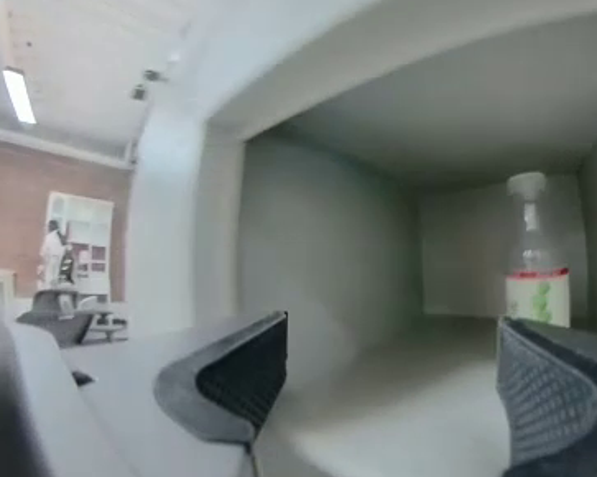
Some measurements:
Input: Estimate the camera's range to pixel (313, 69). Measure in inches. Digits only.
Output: 3.6
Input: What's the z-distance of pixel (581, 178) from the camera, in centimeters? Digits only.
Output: 18.8
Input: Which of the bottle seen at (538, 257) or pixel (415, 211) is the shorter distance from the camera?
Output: bottle seen at (538, 257)
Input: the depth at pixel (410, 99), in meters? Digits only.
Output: 0.149
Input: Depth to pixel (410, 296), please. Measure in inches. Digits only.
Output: 15.3
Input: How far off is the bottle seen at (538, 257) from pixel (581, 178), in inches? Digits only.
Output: 8.0
